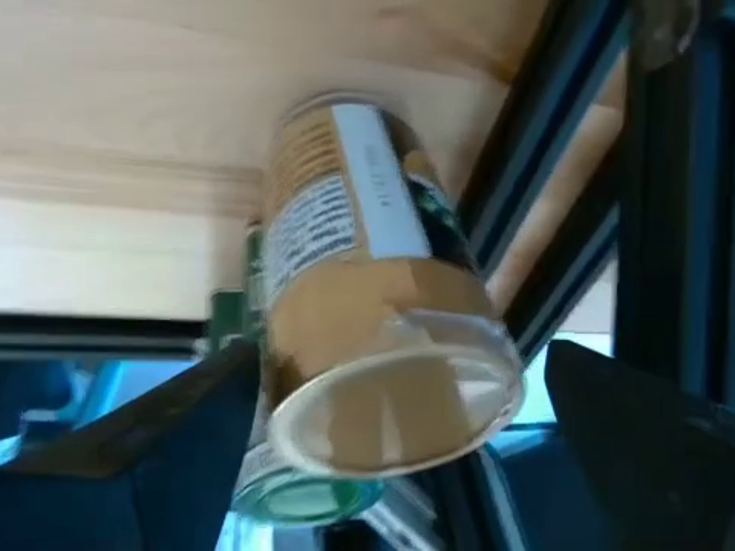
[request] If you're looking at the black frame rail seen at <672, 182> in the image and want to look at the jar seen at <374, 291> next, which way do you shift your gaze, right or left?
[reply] Left.
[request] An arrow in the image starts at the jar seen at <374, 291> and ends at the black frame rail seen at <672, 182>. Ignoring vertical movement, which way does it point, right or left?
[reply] Right.
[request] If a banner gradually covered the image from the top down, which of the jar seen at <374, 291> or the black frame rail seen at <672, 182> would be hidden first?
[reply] The black frame rail.
